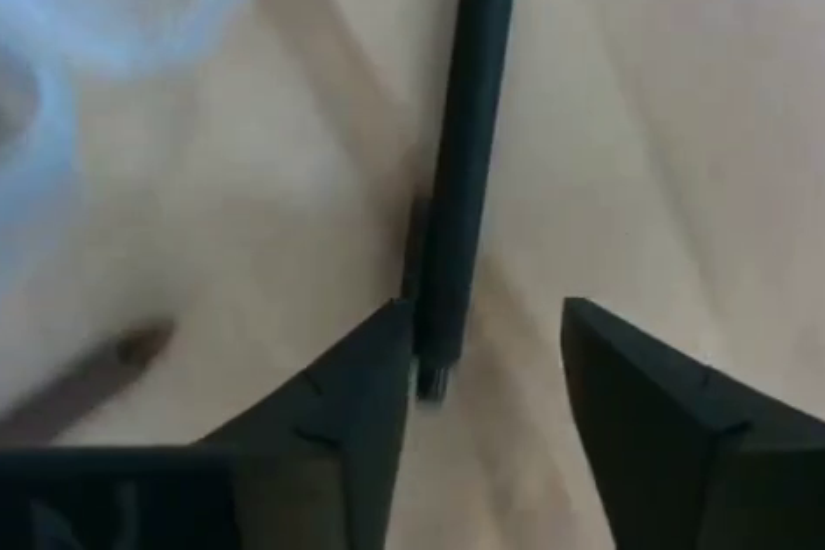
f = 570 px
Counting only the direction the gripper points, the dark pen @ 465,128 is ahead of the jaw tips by 0.018m.
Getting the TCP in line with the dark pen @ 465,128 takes 0.007m to the left and 0.036m up.
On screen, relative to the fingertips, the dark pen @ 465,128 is higher.
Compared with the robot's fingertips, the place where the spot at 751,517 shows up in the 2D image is lower.
